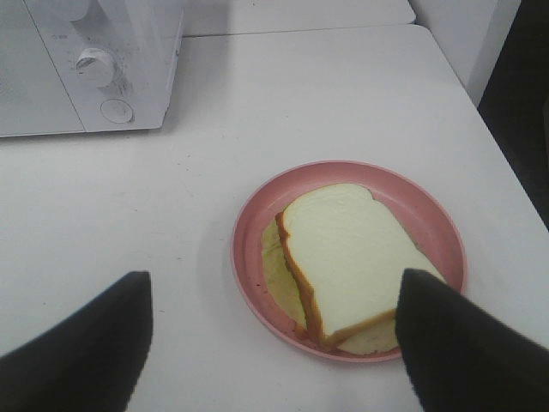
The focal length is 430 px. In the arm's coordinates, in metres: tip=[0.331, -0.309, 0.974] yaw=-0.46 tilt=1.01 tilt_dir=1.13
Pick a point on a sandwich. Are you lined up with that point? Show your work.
Sandwich: pixel (343, 258)
Going straight down, the gripper lands: below the picture
Gap right in the picture ≈ 0.055 m
Gap up in the picture ≈ 0.118 m
Picture right, in the arm's axes = (cos(yaw), sin(yaw)) = (cos(-0.46), sin(-0.46)) = (0.896, -0.444)
Picture up, in the arm's axes = (-sin(yaw), cos(yaw)) = (0.444, 0.896)
Move = gap right × picture right + gap up × picture up = 0.055 × (0.896, -0.444) + 0.118 × (0.444, 0.896) = (0.102, 0.081) m
Target = tip + move = (0.331, -0.309) + (0.102, 0.081) = (0.433, -0.228) m
Distance to move = √(0.102² + 0.081²) = 0.130 m
Lined up (within 0.02 m)? 0.130 ≥ 0.02, so no
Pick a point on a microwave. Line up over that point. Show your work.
Microwave: pixel (87, 60)
Going straight down, the gripper lands: below the picture
Gap right in the picture ≈ -0.187 m
Gap up in the picture ≈ 0.318 m
Picture right, in the arm's axes = (cos(yaw), sin(yaw)) = (cos(-0.46), sin(-0.46)) = (0.896, -0.444)
Picture up, in the arm's axes = (-sin(yaw), cos(yaw)) = (0.444, 0.896)
Move = gap right × picture right + gap up × picture up = -0.187 × (0.896, -0.444) + 0.318 × (0.444, 0.896) = (-0.026, 0.368) m
Target = tip + move = (0.331, -0.309) + (-0.026, 0.368) = (0.305, 0.059) m
Distance to move = √((-0.026)² + 0.368²) = 0.369 m
Lined up to begin with (within 0.02 m)? 0.369 ≥ 0.02, so no
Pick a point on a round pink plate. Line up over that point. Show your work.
Round pink plate: pixel (246, 234)
Going straight down, the gripper lands: below the picture
Gap right in the picture ≈ -0.028 m
Gap up in the picture ≈ 0.167 m
Picture right, in the arm's axes = (cos(yaw), sin(yaw)) = (cos(-0.46), sin(-0.46)) = (0.896, -0.444)
Picture up, in the arm's axes = (-sin(yaw), cos(yaw)) = (0.444, 0.896)
Move = gap right × picture right + gap up × picture up = -0.028 × (0.896, -0.444) + 0.167 × (0.444, 0.896) = (0.049, 0.162) m
Target = tip + move = (0.331, -0.309) + (0.049, 0.162) = (0.380, -0.147) m
Distance to move = √(0.049² + 0.162²) = 0.169 m
Lined up to begin with (within 0.02 m)? 0.169 ≥ 0.02, so no
